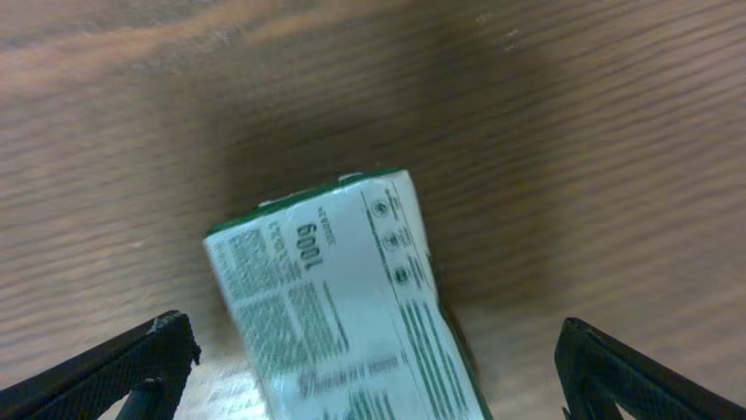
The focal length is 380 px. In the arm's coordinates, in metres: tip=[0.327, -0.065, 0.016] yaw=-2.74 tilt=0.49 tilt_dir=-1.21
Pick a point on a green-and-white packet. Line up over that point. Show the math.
Green-and-white packet: at (332, 309)
Going straight down, the gripper lands at: (368, 347)
Gap right in the picture ≈ -0.009 m
Gap up in the picture ≈ 0.010 m
Picture right, in the arm's axes = (cos(yaw), sin(yaw)) = (cos(-2.74), sin(-2.74)) = (-0.920, -0.391)
Picture up, in the arm's axes = (-sin(yaw), cos(yaw)) = (0.391, -0.920)
Move = gap right * picture right + gap up * picture up = -0.009 * (-0.920, -0.391) + 0.010 * (0.391, -0.920) = (0.012, -0.006) m
Goal = tip + move = (0.327, -0.065) + (0.012, -0.006) = (0.339, -0.071) m
Distance to move = sqrt(0.012^2 + (-0.006)^2) = 0.013 m
Already lined up (within 0.02 m)? 0.013 < 0.02, so yes
